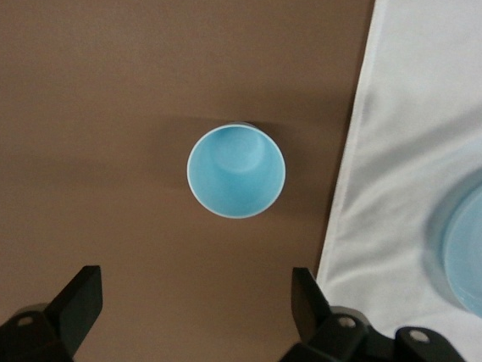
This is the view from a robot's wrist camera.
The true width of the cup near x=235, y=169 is 9.1 cm.
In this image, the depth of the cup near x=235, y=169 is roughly 33.7 cm.
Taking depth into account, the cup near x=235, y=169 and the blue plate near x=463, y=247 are 25.1 cm apart.
